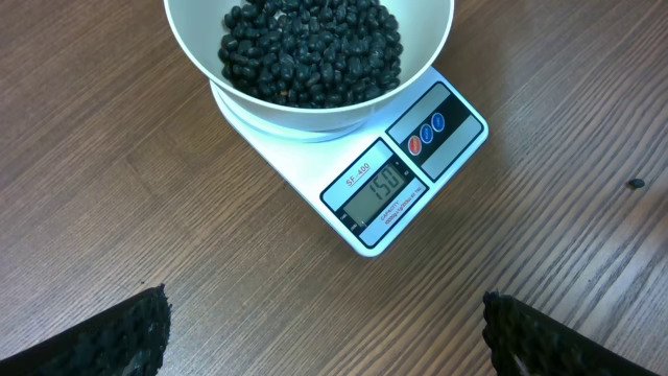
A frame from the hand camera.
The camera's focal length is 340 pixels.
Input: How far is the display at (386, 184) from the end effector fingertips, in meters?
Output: 0.171 meters
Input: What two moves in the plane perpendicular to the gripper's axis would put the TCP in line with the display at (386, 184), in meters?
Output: Right: 0.040 meters, down: 0.038 meters
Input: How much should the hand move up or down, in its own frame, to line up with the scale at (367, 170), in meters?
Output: Down: 0.028 meters
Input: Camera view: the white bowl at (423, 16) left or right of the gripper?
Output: Right
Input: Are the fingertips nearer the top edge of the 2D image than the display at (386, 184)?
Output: No
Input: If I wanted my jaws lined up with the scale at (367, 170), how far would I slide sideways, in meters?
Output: Right: 0.025 meters
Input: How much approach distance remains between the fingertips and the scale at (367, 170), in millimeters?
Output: 165 millimeters
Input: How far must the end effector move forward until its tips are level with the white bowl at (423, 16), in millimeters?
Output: 183 millimeters
